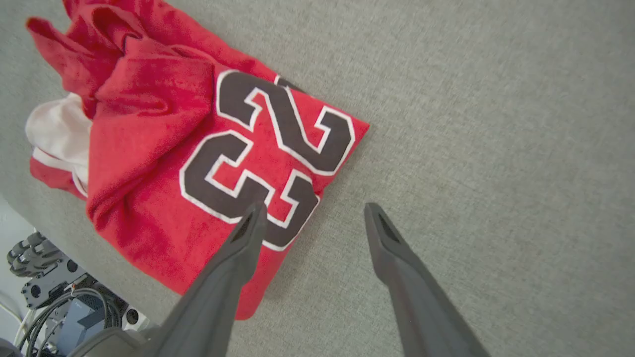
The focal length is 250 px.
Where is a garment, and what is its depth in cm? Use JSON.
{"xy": [215, 140], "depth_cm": 13.5}
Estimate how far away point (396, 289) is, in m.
0.07
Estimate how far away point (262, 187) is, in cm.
12.8
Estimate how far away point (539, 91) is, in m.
0.15
